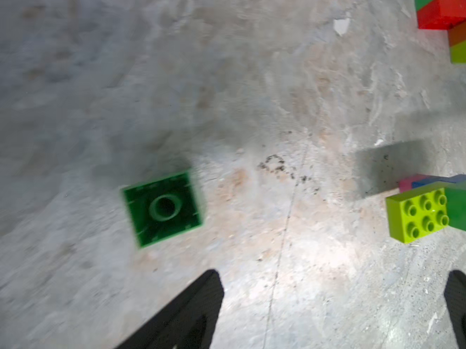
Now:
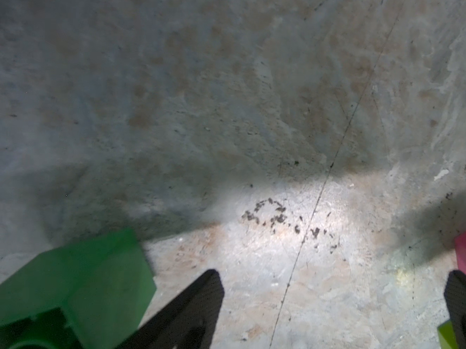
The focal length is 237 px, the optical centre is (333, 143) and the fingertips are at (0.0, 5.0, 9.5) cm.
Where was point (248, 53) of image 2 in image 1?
[261, 70]
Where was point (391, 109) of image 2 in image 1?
[342, 101]
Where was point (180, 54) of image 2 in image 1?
[225, 70]
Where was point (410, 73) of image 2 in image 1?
[350, 81]
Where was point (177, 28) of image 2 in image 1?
[224, 57]
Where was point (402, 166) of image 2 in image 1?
[353, 136]
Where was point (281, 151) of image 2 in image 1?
[280, 125]
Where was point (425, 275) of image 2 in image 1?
[380, 215]
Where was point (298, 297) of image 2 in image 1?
[296, 227]
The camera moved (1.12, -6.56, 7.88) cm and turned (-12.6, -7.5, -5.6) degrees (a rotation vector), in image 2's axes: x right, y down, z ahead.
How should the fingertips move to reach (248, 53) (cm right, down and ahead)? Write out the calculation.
Match in image 1: (261, 70)
Lens distortion: small
With the camera's turn undone = (261, 70) rotated by (12.6, 7.5, 5.6) degrees = (299, 5)
Shift in x = 299 - 248 = 51 px
Pixels from centre = 299 - 333 = -34 px
Depth = (focal length · move right - pixels from centre · move ahead) / shift = (237 · 1.12 - (-34) · 7.88) / 51 = (265.44 - (-267.92)) / 51 = 533.36 / 51 = 10.5 cm
Right of the camera ≈ -3.8 cm
Down from the camera ≈ -3.7 cm
Offset = (right, down, depth) - fingertips = (-3.8, -3.7, 10.5) - (0.0, 5.0, 9.5) = (-3.8, -8.7, 1.0) cm
Between the fingers? no
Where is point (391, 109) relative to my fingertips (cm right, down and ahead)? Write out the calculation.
Match in image 1: (342, 101)
Lens distortion: small
With the camera's turn undone = (342, 101) rotated by (12.6, 7.5, 5.6) degrees = (382, 46)
Shift in y = 46 - 109 = -63 px
Pixels from centre = 46 - 143 = -97 px
Depth = (focal length · move down - pixels from centre · move ahead) / shift = (237 · (-6.56) - (-97) · 7.88) / (-63) = (-1554.72 - (-764.36)) / (-63) = -790.36 / (-63) = 12.5 cm
Right of the camera ≈ 3.1 cm
Down from the camera ≈ -1.6 cm
Offset = (right, down, depth) - fingertips = (3.1, -1.6, 12.5) - (0.0, 5.0, 9.5) = (3.1, -6.6, 3.0) cm
Between the fingers? no
